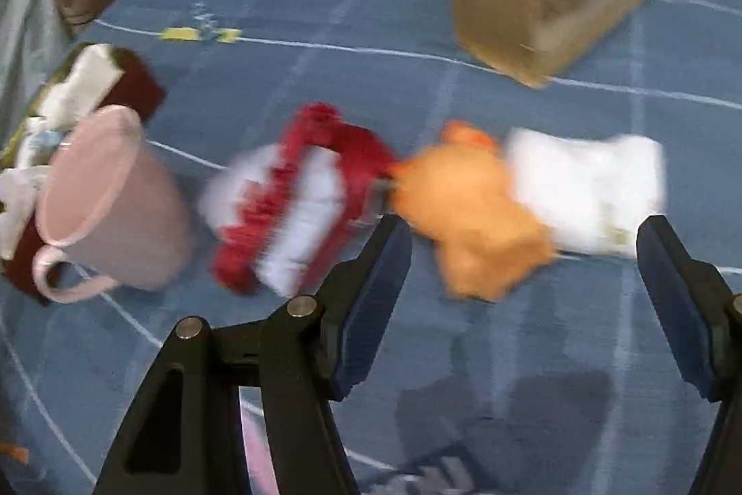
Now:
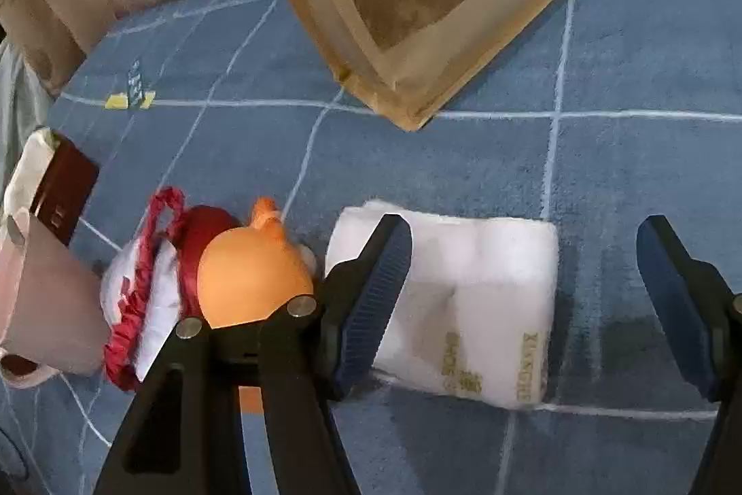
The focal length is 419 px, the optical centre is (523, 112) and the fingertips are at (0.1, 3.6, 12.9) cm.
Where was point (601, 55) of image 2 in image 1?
[660, 56]
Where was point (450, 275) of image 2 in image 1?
[600, 169]
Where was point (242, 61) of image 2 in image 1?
[348, 16]
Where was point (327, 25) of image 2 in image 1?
[486, 0]
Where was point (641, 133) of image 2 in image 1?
[688, 108]
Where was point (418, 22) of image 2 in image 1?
[560, 12]
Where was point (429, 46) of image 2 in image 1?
[561, 30]
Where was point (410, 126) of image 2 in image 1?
[533, 85]
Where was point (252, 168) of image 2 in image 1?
[380, 101]
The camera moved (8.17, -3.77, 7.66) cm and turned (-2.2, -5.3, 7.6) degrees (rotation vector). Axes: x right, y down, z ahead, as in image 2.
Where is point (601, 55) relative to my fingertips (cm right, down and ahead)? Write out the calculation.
Match in image 1: (660, 56)
Lens distortion: too large to triangulate
Depth by eye: about 20.8 cm
Right of the camera = (x - centre x) * depth / focal length = (601 - 523) * 20.8 / 419 = 3.9 cm
Down from the camera = (y - centre y) * depth / focal length = (55 - 112) * 20.8 / 419 = -2.8 cm
Offset = (right, down, depth) - fingertips = (3.9, -2.8, 20.8) - (0.1, 3.6, 12.9) = (3.8, -6.4, 7.9) cm
Is that point where the fingertips would close? no
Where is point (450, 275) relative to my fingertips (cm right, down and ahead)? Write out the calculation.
Match in image 1: (600, 169)
Lens distortion: small
With the camera's turn undone = (600, 169) rotated by (2.2, 5.3, -7.6) degrees = (646, 140)
Shift in x = 646 - 450 = 196 px
Pixels from centre = 646 - 523 = 123 px
Depth = (focal length * move right - pixels from centre * move ahead) / shift = (419 * 8.17 - 123 * 7.66) / 196 = (3423.23 - 942.18) / 196 = 2481.05 / 196 = 12.7 cm
Right of the camera: about -2.4 cm
Down from the camera: about 5.3 cm
Offset = (right, down, depth) - fingertips = (-2.4, 5.3, 12.7) - (0.1, 3.6, 12.9) = (-2.5, 1.7, -0.2) cm
Is that point where the fingertips would close? maybe
